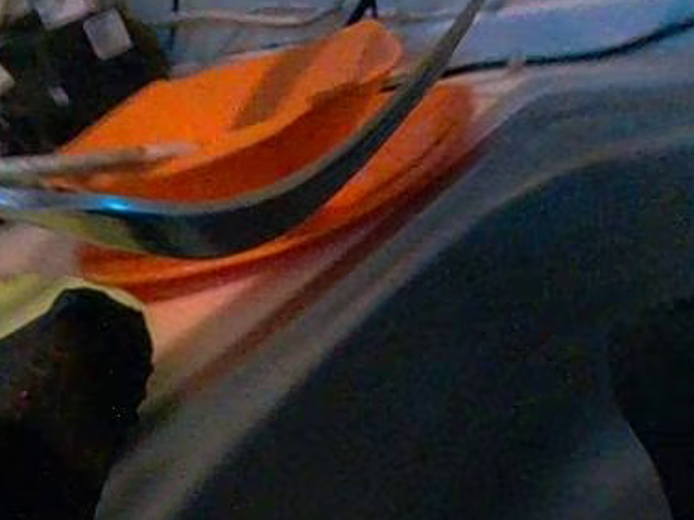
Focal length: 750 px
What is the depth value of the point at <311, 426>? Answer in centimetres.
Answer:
The point at <311, 426> sits about 26.7 cm away.
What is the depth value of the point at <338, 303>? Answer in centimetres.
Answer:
The point at <338, 303> sits about 29.7 cm away.
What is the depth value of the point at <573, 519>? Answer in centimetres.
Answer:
The point at <573, 519> sits about 35.0 cm away.
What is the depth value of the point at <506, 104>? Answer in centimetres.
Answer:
The point at <506, 104> sits about 41.9 cm away.
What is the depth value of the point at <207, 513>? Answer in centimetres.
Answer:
The point at <207, 513> sits about 23.2 cm away.
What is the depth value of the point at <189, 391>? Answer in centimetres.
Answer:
The point at <189, 391> sits about 27.2 cm away.
